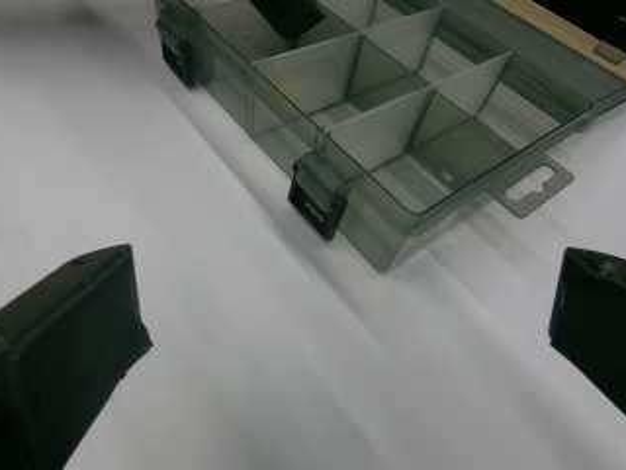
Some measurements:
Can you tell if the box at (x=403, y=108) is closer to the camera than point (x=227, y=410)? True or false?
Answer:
False.
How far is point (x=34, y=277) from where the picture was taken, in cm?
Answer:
15.2 centimeters.
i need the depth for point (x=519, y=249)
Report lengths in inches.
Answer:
7.7 inches.
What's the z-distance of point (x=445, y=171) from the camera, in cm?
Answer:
20.5 centimeters.
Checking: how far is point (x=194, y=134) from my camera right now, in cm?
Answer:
20.8 centimeters.
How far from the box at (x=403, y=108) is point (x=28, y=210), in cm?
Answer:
16.2 centimeters.
